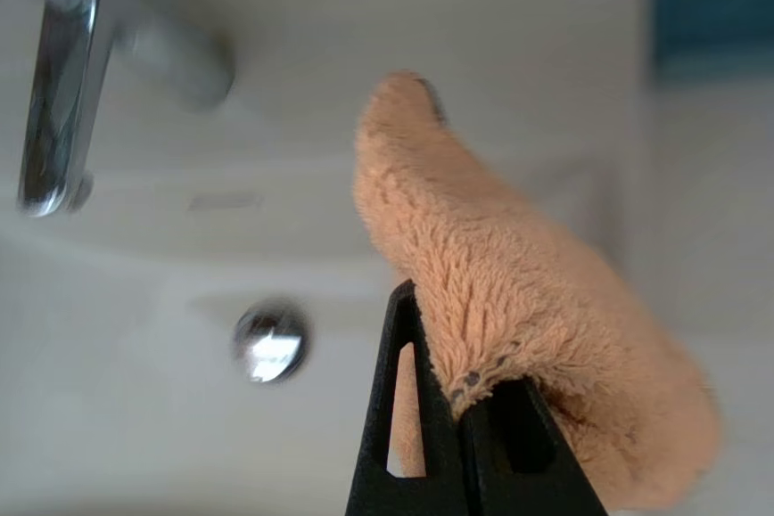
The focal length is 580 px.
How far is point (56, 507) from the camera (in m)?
0.55
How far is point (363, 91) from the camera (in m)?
0.40
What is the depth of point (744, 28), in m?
0.32
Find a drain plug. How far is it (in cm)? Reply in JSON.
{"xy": [269, 339], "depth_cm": 53.2}
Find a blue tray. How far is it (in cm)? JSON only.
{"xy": [753, 25], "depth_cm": 31.5}
